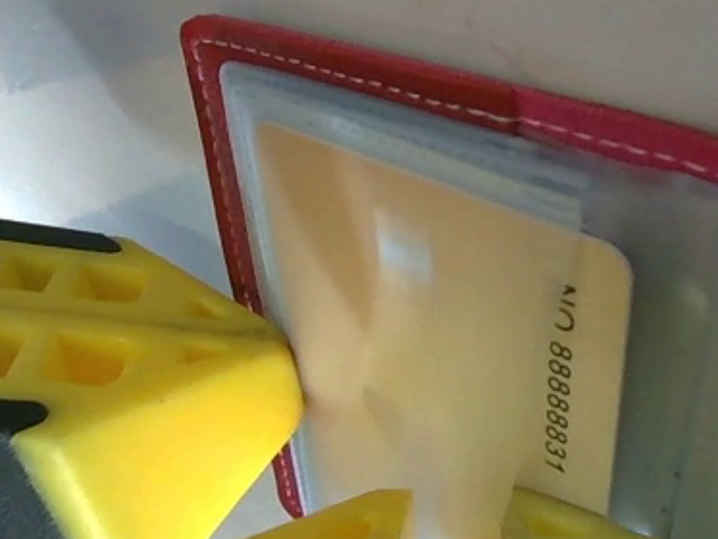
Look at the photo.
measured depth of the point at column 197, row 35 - 11 cm.
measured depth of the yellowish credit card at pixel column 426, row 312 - 9 cm.
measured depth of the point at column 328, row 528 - 8 cm.
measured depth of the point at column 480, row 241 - 8 cm.
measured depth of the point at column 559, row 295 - 7 cm.
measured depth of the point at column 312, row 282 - 11 cm.
